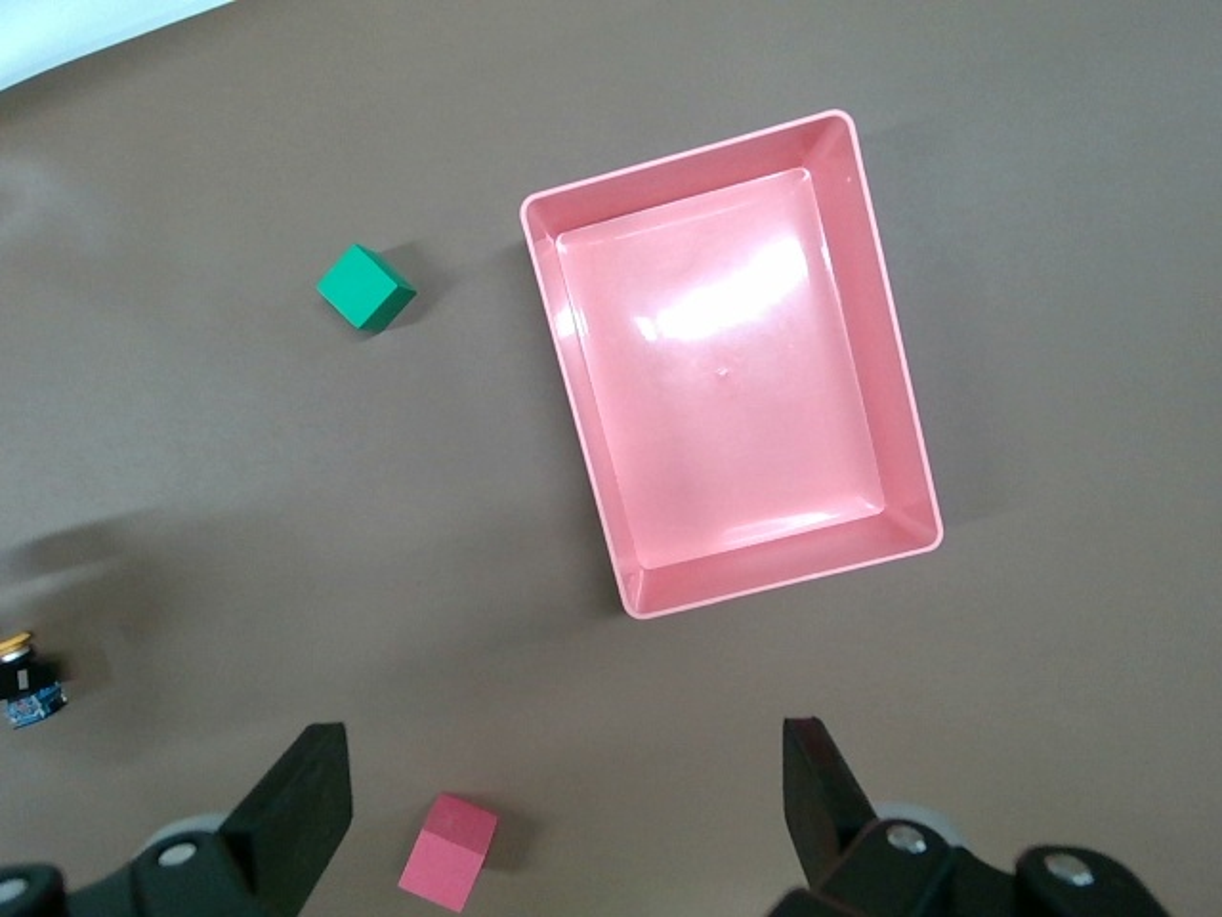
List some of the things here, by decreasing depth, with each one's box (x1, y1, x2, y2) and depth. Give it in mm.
pink block: [399, 795, 496, 911]; 639 mm
pink plastic tray: [521, 111, 941, 617]; 623 mm
green cube: [317, 245, 416, 332]; 586 mm

